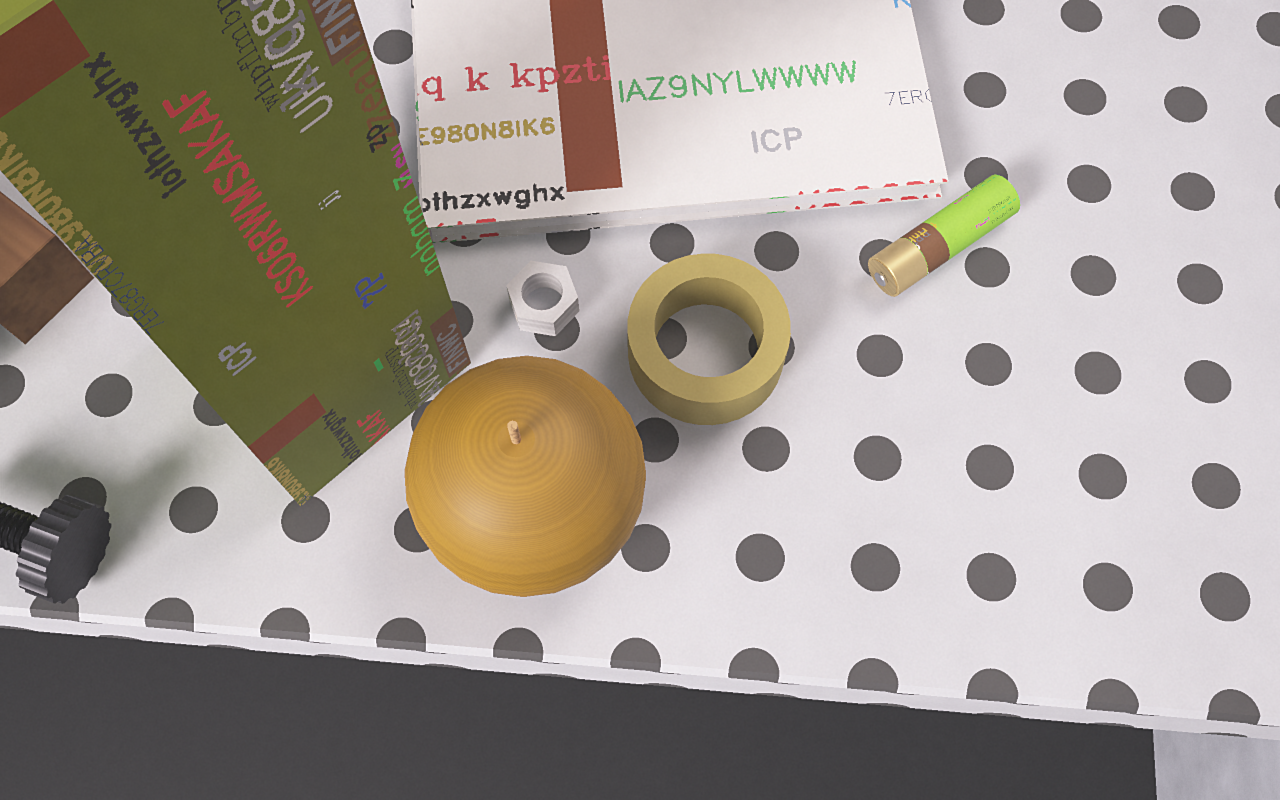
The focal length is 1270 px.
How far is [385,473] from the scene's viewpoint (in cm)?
37.3

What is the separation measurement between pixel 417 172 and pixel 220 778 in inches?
33.25

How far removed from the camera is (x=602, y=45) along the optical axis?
0.415 metres

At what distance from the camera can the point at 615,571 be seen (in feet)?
1.190

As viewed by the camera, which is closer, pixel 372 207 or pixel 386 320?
pixel 372 207

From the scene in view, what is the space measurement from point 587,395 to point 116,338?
0.161 meters

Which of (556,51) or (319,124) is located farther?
(556,51)

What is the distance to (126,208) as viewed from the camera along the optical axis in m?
0.223

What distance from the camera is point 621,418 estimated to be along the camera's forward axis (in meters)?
0.331

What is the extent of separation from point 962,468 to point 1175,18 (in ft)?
0.601

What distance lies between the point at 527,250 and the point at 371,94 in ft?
0.493

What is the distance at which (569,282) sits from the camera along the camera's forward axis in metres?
0.384

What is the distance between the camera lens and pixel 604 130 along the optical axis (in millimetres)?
403

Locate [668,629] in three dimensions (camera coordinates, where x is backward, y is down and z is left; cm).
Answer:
(-35.7, 6.5, -0.8)

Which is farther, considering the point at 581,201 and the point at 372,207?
the point at 581,201

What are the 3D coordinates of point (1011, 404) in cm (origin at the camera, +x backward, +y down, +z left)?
(-38.1, 0.1, -11.2)

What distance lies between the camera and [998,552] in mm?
365
